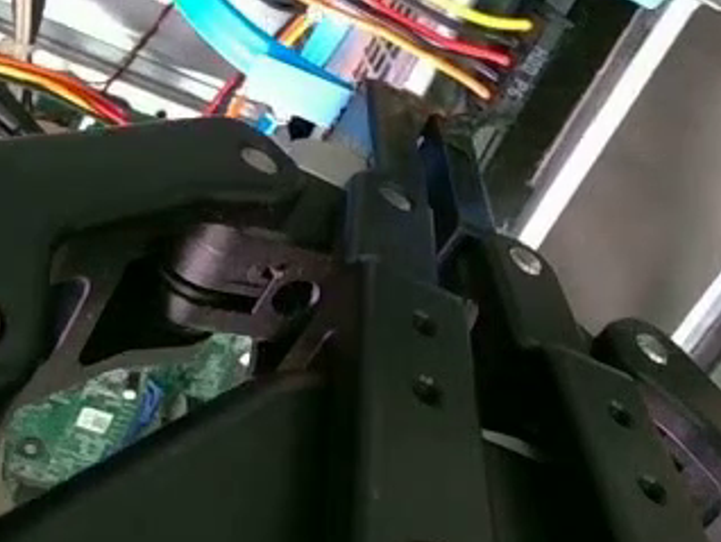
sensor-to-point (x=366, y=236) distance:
11 centimeters
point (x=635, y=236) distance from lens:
26 centimeters
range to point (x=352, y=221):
11 centimeters
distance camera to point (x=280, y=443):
8 centimeters
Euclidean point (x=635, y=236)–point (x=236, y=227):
19 centimeters
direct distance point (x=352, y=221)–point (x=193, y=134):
2 centimeters
